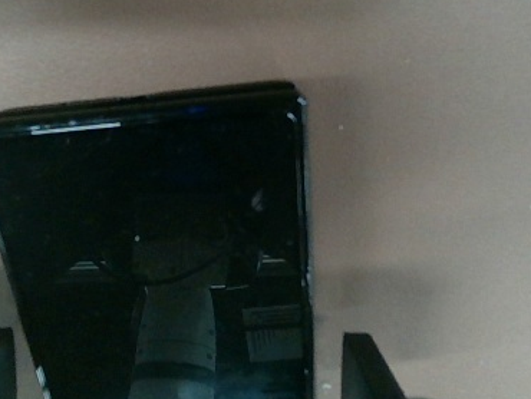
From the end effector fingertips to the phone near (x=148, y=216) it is 6 cm.
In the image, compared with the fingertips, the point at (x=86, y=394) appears lower.
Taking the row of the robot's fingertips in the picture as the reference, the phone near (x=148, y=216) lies above it.
